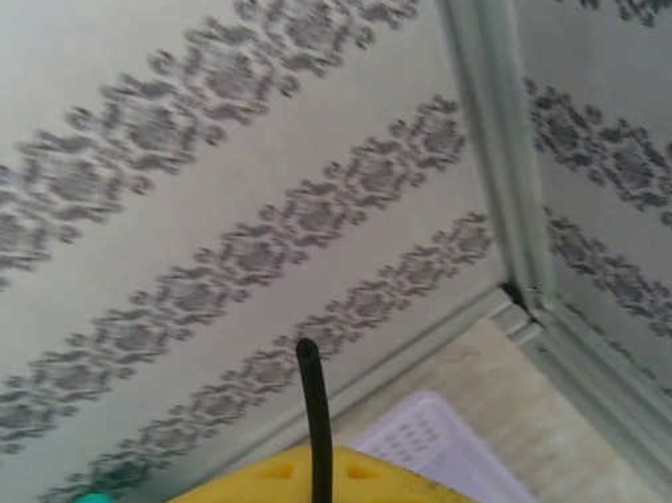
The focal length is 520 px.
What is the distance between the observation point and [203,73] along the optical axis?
1.071 ft

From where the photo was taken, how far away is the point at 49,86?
0.965ft

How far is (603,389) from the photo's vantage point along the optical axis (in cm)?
47.8

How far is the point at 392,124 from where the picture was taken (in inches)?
16.00

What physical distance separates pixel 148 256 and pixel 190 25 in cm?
16.4

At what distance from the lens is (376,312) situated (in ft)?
1.73

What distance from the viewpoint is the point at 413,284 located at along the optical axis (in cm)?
52.7

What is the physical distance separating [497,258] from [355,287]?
0.548 feet

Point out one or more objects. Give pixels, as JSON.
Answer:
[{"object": "black cable", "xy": [314, 405]}]

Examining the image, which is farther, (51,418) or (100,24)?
(51,418)

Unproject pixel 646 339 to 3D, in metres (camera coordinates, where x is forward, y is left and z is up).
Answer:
(0.445, -0.263, -0.075)

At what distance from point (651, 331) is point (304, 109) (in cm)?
33.1

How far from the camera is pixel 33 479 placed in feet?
1.51

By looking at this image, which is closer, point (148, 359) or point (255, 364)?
point (148, 359)

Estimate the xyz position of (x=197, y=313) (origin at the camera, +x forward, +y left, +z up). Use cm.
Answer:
(43.3, 11.6, -5.2)

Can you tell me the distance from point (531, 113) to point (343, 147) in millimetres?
143

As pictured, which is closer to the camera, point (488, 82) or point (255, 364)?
point (488, 82)

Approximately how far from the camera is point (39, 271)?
0.35 meters
